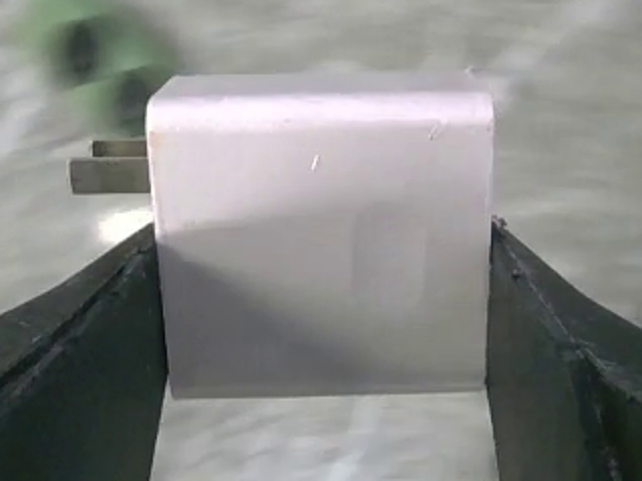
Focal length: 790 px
From the spot at pixel (413, 445) to the white plug block at (321, 230) it is 27 cm.
The camera sees the spot at pixel (318, 81) at a depth of 13 cm.
Looking through the camera, the white plug block at (321, 230) is about 13 cm away.
In terms of distance to the camera, between the spot at pixel (399, 123) and the spot at pixel (413, 445) the larger belongs to the spot at pixel (413, 445).
In the real scene, the spot at pixel (570, 469) and the spot at pixel (318, 81) are separated by 7 cm, point to point.
Measured from the camera, the closer of the spot at pixel (57, 373) and the spot at pixel (226, 341) is the spot at pixel (57, 373).
